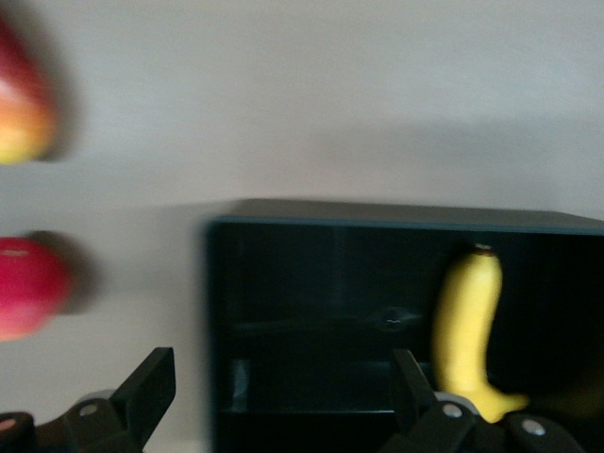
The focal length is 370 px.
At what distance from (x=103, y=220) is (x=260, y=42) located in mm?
196

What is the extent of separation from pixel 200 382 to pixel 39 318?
0.514 feet

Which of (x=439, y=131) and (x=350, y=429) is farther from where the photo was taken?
(x=350, y=429)

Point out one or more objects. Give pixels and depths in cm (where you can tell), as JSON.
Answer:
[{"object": "tray", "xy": [310, 220]}, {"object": "banana", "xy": [467, 326], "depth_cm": 31.3}]

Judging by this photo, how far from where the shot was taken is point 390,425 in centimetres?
37.2

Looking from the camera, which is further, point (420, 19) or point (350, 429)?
point (350, 429)

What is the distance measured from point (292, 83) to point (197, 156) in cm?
9.7

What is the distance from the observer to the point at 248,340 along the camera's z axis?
349mm

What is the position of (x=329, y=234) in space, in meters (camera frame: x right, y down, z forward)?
(0.022, 0.003, 0.325)

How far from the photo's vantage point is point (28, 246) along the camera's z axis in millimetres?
282

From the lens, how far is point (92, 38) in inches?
10.72

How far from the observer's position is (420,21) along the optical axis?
0.926 ft

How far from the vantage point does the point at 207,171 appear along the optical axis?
1.000 ft

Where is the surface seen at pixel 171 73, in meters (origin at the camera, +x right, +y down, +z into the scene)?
(-0.104, -0.122, 0.283)

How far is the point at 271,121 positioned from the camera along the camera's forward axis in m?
0.297

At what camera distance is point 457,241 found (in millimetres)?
334

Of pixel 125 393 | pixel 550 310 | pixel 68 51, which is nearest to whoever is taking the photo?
pixel 125 393

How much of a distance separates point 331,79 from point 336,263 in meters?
0.156
